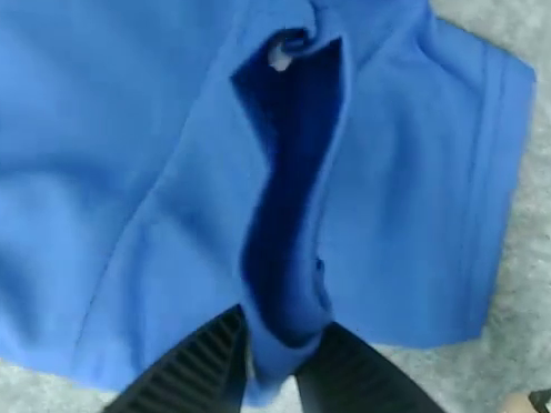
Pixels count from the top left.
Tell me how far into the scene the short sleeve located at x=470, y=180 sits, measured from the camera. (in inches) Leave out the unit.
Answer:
6.5
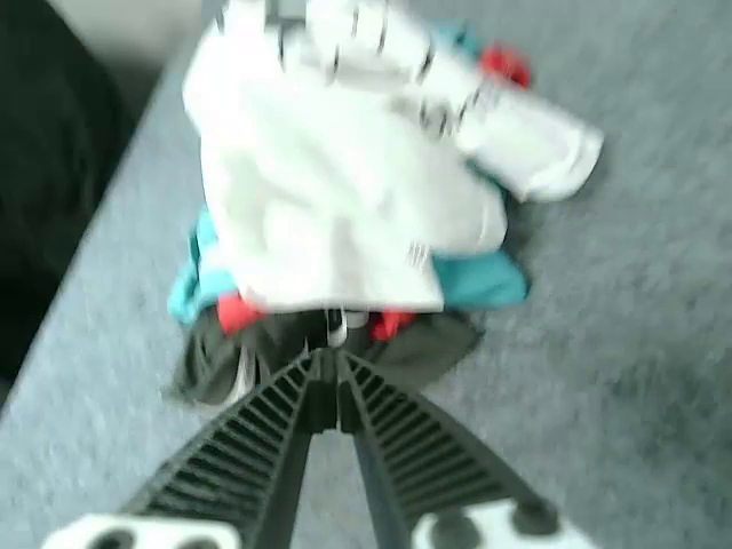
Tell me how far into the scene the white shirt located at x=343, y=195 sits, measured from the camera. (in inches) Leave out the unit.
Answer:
8.3
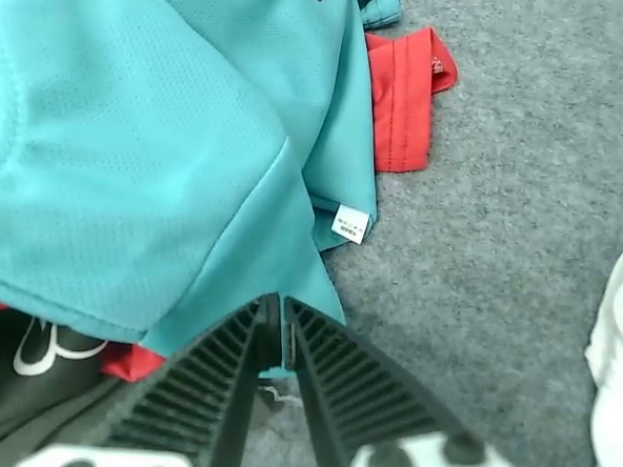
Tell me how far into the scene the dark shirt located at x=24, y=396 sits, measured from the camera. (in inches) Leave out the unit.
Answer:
5.5
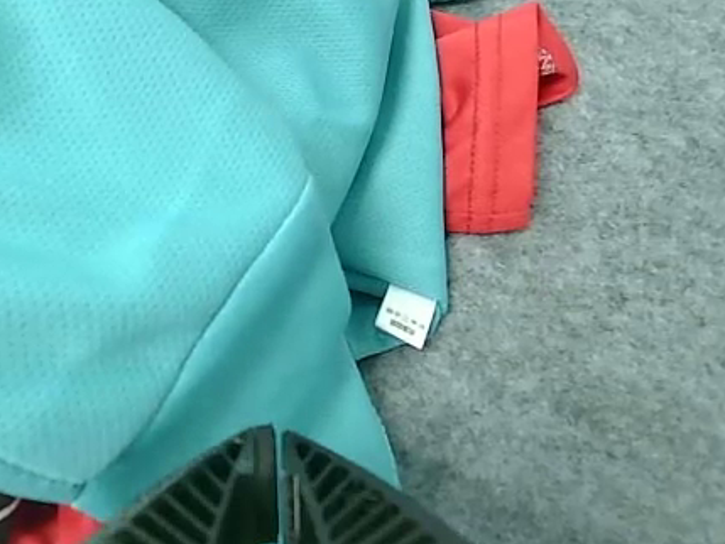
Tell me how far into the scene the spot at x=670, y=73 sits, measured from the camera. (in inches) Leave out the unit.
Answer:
10.3
